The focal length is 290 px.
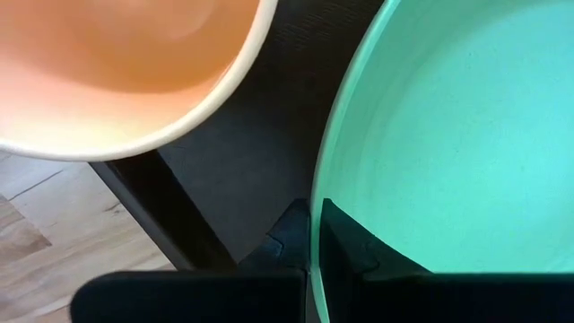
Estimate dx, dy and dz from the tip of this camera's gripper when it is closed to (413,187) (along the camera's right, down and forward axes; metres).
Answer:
(0.050, -0.007, 0.032)

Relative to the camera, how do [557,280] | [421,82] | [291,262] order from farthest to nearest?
[421,82] > [291,262] > [557,280]

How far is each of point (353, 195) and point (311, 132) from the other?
4.5 centimetres

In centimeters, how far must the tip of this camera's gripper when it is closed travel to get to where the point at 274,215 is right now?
7.5

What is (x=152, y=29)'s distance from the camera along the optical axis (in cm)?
13.1

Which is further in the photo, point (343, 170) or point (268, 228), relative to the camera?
point (268, 228)

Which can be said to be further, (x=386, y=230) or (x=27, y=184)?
(x=27, y=184)

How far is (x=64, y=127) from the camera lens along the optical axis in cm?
6.9

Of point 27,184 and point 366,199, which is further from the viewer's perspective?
point 27,184

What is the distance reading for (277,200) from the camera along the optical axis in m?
0.176

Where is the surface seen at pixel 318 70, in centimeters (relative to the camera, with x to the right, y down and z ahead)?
(1.5, -4.7, 14.6)

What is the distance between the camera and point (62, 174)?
0.529ft

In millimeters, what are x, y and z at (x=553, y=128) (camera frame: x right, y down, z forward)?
(133, -18, 145)

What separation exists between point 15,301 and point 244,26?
234 millimetres

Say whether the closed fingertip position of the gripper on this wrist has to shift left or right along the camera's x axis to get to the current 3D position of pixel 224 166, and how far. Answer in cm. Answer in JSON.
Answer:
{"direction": "left", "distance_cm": 4.6}

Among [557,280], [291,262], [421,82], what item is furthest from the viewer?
[421,82]

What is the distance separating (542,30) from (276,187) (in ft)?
0.486

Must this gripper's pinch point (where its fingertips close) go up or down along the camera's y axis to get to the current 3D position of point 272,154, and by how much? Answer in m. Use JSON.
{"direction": "up", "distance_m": 0.024}

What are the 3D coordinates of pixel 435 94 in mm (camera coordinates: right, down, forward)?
(66, -32, 131)

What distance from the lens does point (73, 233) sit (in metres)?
0.177

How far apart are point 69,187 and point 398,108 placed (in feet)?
0.599

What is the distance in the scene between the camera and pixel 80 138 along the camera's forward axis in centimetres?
6.6

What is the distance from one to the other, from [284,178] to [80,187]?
0.387ft

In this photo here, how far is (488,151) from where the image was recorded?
14.4 centimetres

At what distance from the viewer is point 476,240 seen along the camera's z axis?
0.156 meters

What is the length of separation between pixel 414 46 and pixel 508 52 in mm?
49

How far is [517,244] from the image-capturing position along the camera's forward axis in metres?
0.160
